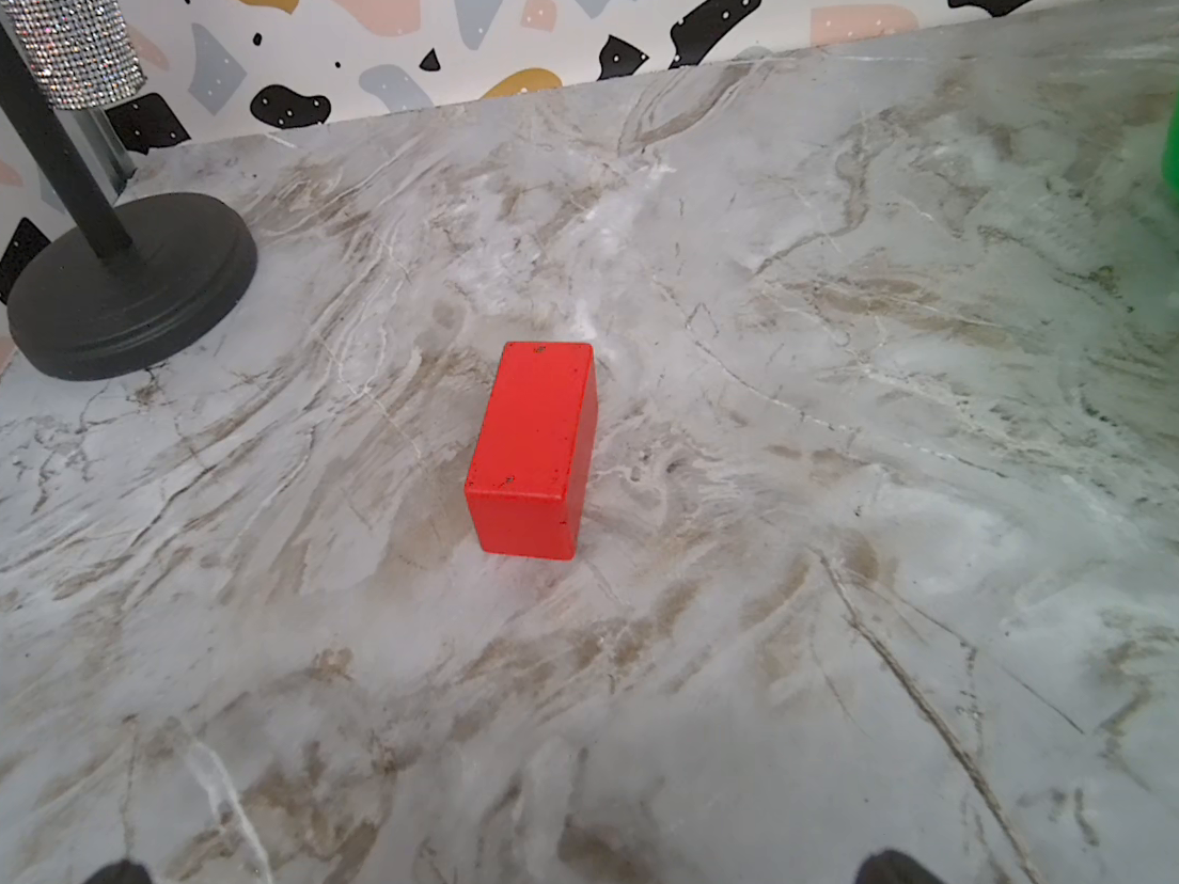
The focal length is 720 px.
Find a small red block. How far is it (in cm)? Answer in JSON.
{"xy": [527, 479], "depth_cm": 19.3}
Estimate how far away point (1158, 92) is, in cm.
29.3
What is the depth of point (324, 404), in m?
0.266
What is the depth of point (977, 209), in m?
0.270
